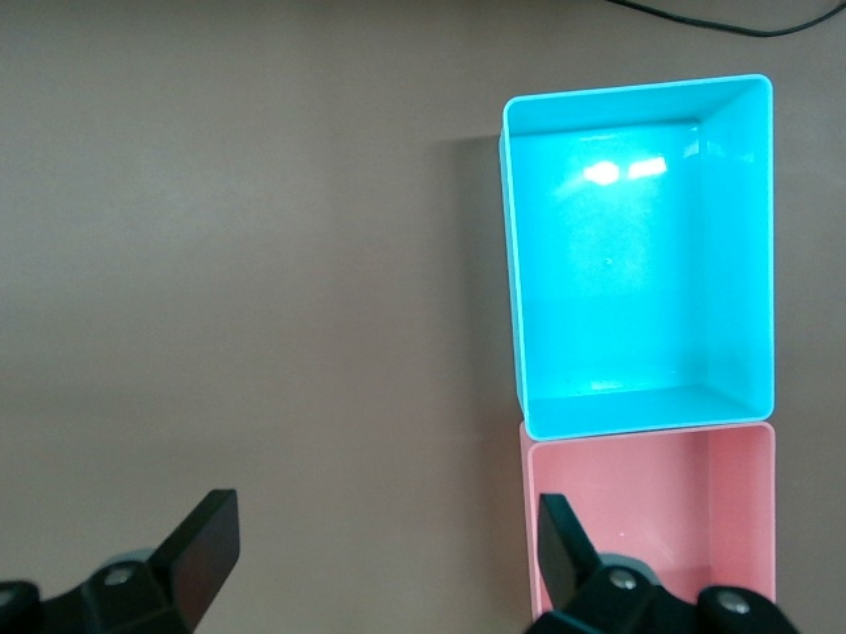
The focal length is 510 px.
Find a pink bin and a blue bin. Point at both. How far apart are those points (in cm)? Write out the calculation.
Pink bin: pixel (680, 501), depth: about 59.6 cm
Blue bin: pixel (639, 185), depth: about 56.1 cm
Offset in the image plane: about 36.7 cm
Depth offset = 59.6 - 56.1 = 3.5 cm
Total distance = sqrt(offset in the image plane^2 + depth offset^2) = sqrt(36.7^2 + 3.5^2) = 36.9 cm
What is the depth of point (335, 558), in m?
0.615
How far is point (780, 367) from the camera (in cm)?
58.2
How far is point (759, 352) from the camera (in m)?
0.495
